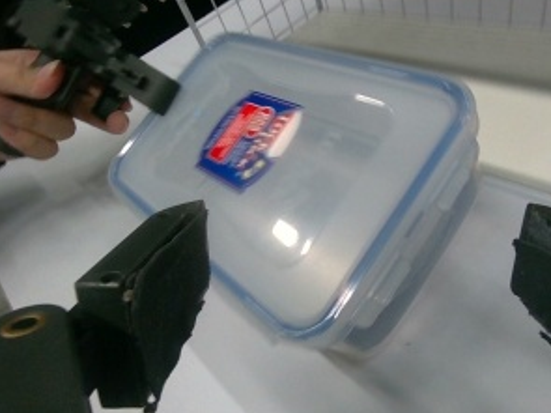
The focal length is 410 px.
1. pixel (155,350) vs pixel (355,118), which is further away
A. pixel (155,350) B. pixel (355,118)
B
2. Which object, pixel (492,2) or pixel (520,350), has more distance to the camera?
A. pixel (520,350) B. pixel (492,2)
B
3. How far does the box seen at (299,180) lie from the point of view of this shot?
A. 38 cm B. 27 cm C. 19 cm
C
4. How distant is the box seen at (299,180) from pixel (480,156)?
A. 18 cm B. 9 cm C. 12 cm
C
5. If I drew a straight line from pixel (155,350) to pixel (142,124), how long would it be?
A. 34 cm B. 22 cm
B
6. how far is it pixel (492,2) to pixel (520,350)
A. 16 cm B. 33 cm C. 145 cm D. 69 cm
B
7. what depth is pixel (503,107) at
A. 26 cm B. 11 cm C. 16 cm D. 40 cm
A
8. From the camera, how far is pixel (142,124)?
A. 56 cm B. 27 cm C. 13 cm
B
